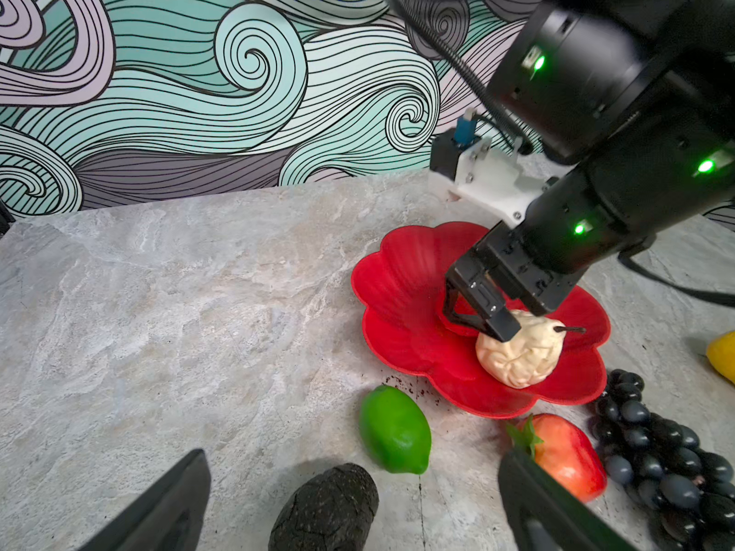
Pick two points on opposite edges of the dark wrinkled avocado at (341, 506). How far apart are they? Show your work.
True size ~ 6.3 cm
Endpoints: (283, 506), (377, 506)
Size in the image = 377 - 283 = 94 px
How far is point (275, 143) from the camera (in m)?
0.57
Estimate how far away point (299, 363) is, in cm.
32.1
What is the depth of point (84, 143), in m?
0.49
